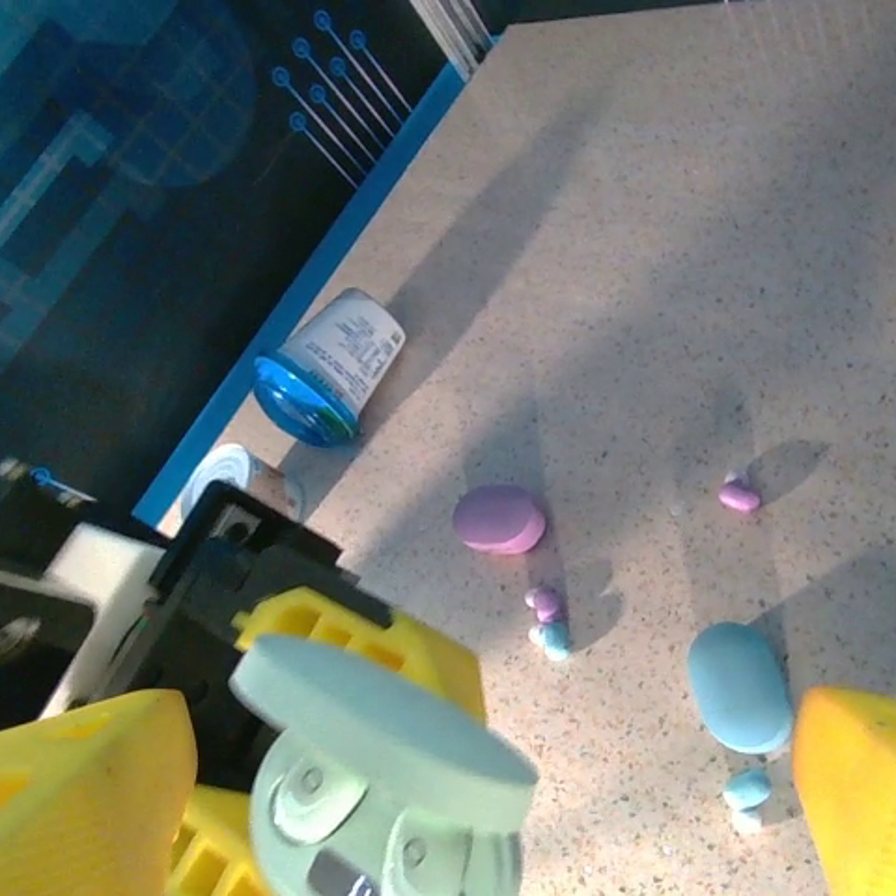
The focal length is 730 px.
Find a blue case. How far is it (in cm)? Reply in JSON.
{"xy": [740, 686], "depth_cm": 33.2}
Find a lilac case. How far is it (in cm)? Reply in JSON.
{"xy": [497, 521], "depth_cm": 45.1}
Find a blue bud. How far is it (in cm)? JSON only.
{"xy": [743, 794], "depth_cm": 32.3}
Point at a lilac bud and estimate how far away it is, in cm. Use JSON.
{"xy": [738, 493], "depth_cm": 39.0}
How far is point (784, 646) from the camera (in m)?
0.356
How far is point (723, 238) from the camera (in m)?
0.493
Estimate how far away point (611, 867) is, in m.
0.351
